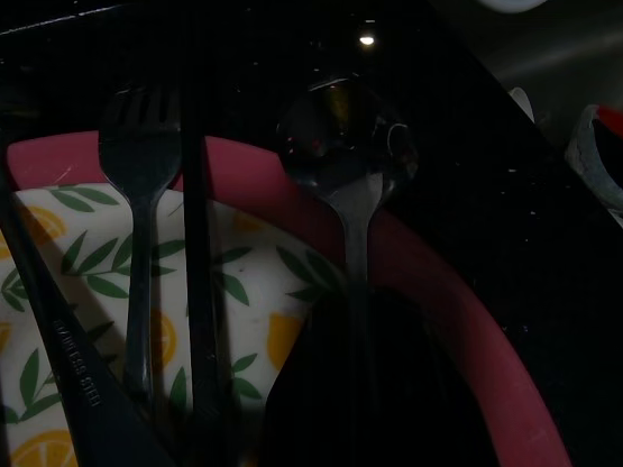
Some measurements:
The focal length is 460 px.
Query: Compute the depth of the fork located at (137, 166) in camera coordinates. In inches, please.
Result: It's 5.1 inches away.
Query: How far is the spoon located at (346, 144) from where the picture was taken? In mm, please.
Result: The spoon located at (346, 144) sits about 122 millimeters away.
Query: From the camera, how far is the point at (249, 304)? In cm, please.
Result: Estimated at 11.3 centimeters.
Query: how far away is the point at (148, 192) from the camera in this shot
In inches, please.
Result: 4.9 inches from the camera.
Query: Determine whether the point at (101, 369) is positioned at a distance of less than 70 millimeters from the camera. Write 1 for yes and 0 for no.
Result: 0
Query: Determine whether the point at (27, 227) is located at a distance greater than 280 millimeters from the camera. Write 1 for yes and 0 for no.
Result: 0
